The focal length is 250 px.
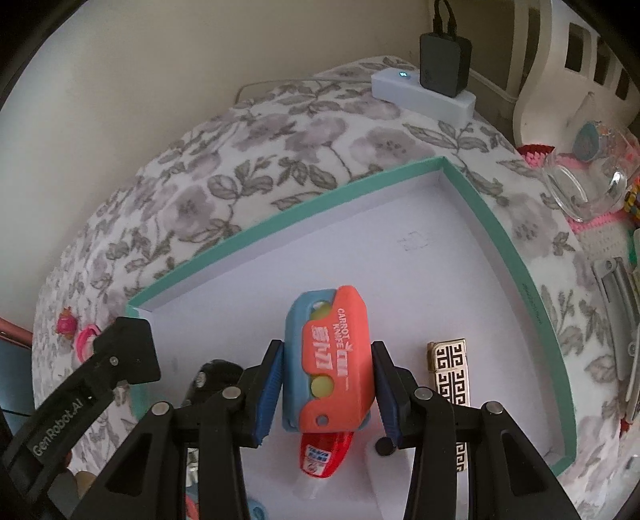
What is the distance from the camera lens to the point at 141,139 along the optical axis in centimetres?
30.2

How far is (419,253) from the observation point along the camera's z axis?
0.510 feet

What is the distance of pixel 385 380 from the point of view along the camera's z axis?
85mm

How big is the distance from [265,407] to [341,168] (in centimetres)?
19.1

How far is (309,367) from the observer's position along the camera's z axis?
0.101 m

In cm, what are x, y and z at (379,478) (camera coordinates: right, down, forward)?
(2.4, 8.4, 7.9)

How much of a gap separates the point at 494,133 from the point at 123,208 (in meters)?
0.528

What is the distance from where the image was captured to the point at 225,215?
212mm

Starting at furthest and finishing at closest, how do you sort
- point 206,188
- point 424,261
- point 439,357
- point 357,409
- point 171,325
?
1. point 206,188
2. point 171,325
3. point 424,261
4. point 439,357
5. point 357,409

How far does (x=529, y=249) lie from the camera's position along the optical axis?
136mm

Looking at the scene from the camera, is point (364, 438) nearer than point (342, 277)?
Yes

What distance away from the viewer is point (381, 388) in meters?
0.091

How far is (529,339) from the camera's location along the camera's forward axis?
0.377 ft

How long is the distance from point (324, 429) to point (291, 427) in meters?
0.017

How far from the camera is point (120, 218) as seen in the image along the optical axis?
0.284m

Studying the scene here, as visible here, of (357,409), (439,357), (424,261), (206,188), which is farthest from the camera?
(206,188)

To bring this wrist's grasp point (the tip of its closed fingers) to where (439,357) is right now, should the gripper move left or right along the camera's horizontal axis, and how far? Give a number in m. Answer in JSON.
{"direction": "right", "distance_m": 0.060}

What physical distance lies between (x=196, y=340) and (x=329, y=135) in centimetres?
22.5

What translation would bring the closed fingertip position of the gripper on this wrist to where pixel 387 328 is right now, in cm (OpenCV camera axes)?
(3.7, -0.8, 1.6)

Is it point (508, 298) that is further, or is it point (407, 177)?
point (407, 177)

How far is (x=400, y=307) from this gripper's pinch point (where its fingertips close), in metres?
0.053

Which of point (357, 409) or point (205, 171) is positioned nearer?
point (357, 409)

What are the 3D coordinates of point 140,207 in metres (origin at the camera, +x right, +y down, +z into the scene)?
(-0.265, -0.107, 0.270)

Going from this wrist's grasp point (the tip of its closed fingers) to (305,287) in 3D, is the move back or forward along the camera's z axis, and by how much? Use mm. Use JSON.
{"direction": "forward", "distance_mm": 37}

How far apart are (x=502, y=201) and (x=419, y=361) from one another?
0.475 ft

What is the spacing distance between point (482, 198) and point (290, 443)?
0.198 meters

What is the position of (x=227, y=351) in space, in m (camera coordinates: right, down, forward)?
(-0.070, 0.050, 0.164)
